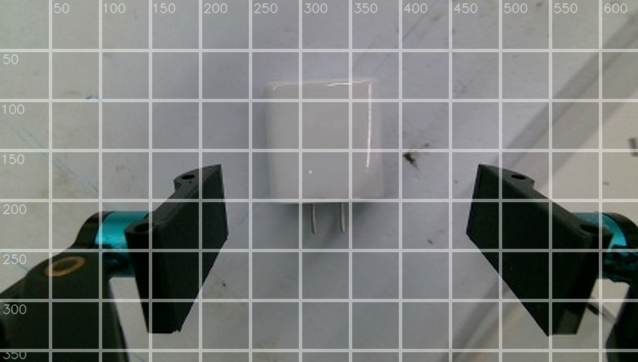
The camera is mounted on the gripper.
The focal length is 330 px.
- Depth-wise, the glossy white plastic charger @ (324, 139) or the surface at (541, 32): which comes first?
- Should be the glossy white plastic charger @ (324, 139).
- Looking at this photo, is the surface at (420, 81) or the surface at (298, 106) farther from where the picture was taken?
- The surface at (420, 81) is more distant.
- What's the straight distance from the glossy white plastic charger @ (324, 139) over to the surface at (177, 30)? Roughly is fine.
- Best guess: 0.09 m.
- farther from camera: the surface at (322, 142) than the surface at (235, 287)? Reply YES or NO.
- NO.
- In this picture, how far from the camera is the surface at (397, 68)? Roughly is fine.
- It's 0.15 m away.
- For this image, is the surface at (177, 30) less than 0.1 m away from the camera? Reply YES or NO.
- NO.
